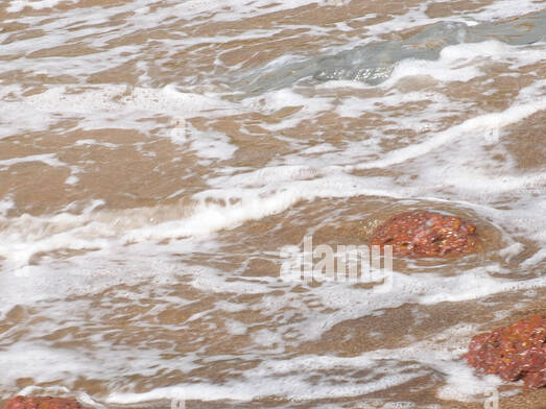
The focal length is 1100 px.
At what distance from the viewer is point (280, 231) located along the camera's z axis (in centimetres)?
581

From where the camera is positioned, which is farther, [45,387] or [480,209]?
[480,209]

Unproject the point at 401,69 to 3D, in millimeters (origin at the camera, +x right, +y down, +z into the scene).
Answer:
(861, -898, 7464)

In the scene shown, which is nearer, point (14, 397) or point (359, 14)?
point (14, 397)

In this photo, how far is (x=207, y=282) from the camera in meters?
5.41

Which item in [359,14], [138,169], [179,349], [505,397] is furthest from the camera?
[359,14]

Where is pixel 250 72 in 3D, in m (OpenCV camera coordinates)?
(-0.15, -0.90, 7.78)

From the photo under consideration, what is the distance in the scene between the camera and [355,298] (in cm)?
504

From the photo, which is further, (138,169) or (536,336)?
(138,169)

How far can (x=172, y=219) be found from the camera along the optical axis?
19.9 ft

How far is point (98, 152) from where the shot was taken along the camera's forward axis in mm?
6887

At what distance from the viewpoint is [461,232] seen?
211 inches

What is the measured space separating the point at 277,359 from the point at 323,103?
290 centimetres

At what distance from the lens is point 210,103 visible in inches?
291

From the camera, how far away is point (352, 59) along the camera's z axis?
7656 millimetres

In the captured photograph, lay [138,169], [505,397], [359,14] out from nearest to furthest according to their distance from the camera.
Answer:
1. [505,397]
2. [138,169]
3. [359,14]

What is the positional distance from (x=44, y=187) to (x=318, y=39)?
2539 millimetres

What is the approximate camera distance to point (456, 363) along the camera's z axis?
4.28 metres

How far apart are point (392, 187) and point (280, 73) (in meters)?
1.85

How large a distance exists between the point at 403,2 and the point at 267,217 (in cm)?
327

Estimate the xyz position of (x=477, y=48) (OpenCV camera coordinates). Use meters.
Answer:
(1.39, -1.06, 7.58)

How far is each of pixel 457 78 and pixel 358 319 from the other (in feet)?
9.38

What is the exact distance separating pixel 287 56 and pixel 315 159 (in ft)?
5.22
